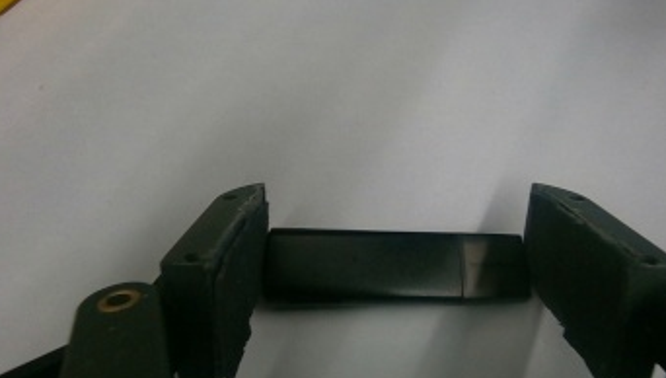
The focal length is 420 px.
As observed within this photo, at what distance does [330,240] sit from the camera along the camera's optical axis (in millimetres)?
99

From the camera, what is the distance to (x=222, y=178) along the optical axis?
11.9 cm

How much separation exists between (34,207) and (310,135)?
78mm

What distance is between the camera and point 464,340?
9.6 cm

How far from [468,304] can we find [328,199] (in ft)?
0.145

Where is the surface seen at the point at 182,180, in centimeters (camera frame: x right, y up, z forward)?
(-4.2, 0.2, 12.0)

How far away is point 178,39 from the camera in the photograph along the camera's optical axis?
14.3 centimetres

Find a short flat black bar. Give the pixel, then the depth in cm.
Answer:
(386, 265), 9.6 cm

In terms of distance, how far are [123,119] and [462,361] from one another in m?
0.116

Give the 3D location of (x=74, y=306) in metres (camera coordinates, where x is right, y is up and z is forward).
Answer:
(-0.063, -0.029, 0.107)

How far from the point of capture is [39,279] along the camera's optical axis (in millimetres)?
110

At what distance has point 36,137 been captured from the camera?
0.130 meters

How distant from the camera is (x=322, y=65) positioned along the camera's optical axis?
134mm

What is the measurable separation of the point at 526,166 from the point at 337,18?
79 millimetres

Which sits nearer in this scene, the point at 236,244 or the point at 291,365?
the point at 236,244

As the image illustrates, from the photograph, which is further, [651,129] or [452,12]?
[452,12]

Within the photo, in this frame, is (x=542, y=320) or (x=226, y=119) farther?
(x=226, y=119)

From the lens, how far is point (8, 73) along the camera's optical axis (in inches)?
5.56
